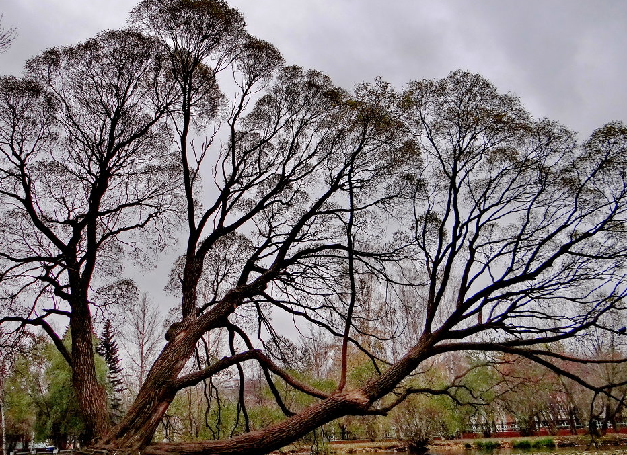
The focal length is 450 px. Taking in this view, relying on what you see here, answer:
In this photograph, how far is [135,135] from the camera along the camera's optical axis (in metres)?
12.8

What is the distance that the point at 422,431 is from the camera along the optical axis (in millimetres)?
23193

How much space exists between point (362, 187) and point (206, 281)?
20.8ft

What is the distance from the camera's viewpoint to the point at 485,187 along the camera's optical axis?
12612 millimetres

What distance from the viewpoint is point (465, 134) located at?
12.3 metres

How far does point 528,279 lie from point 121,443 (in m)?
10.5

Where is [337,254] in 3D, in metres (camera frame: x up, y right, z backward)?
(-0.79, 0.71, -13.38)

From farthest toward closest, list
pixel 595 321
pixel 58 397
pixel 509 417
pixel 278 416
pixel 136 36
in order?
pixel 509 417, pixel 58 397, pixel 278 416, pixel 136 36, pixel 595 321

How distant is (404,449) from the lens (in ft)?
78.2

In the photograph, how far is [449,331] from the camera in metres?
11.5

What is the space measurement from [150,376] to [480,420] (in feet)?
88.7

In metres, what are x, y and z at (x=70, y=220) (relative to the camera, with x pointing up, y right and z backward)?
(0.19, -6.50, -12.48)

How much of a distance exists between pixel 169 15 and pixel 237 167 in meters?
4.42

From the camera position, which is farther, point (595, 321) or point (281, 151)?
point (281, 151)

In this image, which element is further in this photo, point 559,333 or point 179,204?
point 179,204

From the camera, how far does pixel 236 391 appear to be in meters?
28.7

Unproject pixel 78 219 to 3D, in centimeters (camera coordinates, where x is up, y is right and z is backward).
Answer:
(22, -627, -1245)

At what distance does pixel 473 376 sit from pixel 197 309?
21.7 meters

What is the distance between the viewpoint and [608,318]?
11818 mm

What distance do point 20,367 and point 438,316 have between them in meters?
24.2

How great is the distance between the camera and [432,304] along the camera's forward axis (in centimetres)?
1128

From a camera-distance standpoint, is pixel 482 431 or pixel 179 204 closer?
pixel 179 204

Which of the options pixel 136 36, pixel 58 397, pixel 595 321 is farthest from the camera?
pixel 58 397
